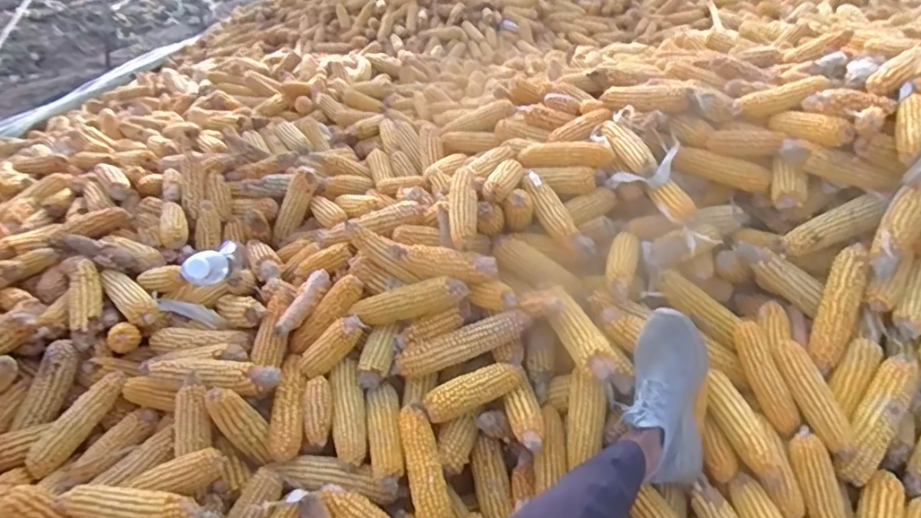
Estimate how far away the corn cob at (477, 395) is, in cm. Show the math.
Opposite edges: (426, 412), (519, 369)
True size: about 14.4 cm
Size in pixels = sqrt((519 - 426)^2 + (412 - 369)^2) = 102 px
Focal length: about 590 px
Distance from the camera = focal length * true size / size in pixels = 590 * 14.4 / 102 = 83.3 cm
